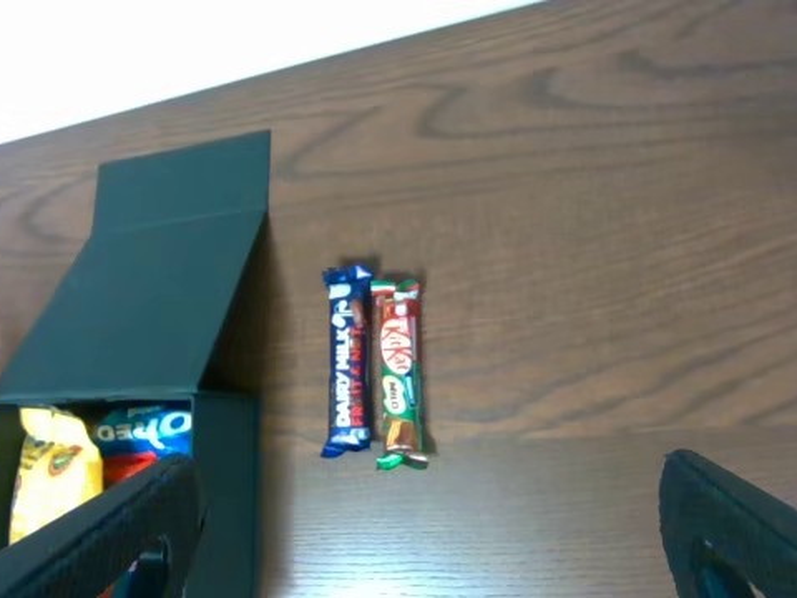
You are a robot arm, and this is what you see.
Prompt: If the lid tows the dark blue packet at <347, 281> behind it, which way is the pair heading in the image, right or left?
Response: Left

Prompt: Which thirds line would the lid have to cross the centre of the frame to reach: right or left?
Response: Right

